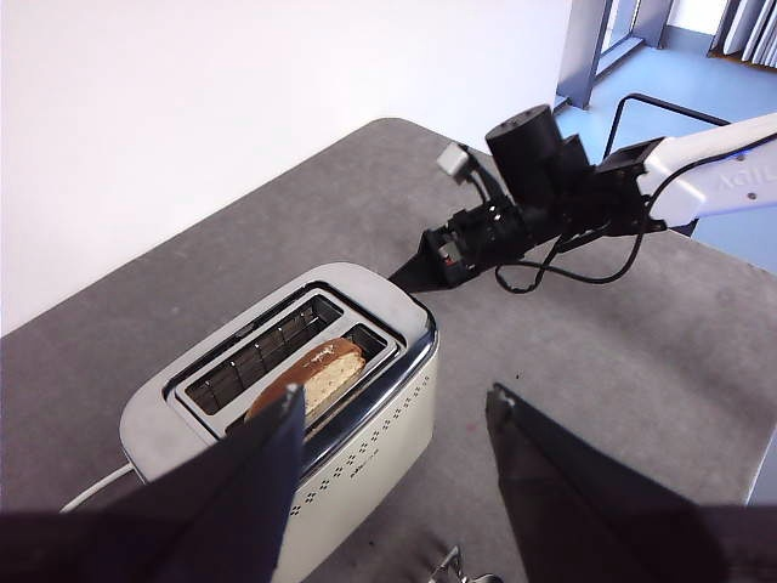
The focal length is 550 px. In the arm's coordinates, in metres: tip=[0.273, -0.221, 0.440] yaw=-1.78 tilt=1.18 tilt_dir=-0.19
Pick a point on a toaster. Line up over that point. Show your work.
Toaster: pixel (366, 425)
Going straight down, the gripper lands: below the image
Offset right in the image ~ -0.033 m
Offset up in the image ~ 0.161 m
Image right, in the arm's axes = (cos(yaw), sin(yaw)) = (cos(-1.78), sin(-1.78)) = (-0.208, -0.978)
Image up, in the arm's axes = (-sin(yaw), cos(yaw)) = (0.978, -0.208)
Move = offset right * image right + offset up * image up = -0.033 * (-0.208, -0.978) + 0.161 * (0.978, -0.208) = (0.164, -0.001) m
New position = tip + move = (0.273, -0.221) + (0.164, -0.001) = (0.437, -0.222) m
Distance to move = sqrt(0.164**2 + (-0.001)**2) = 0.164 m
Lined up before the move (within 0.02 m)? 0.164 >= 0.02, so no
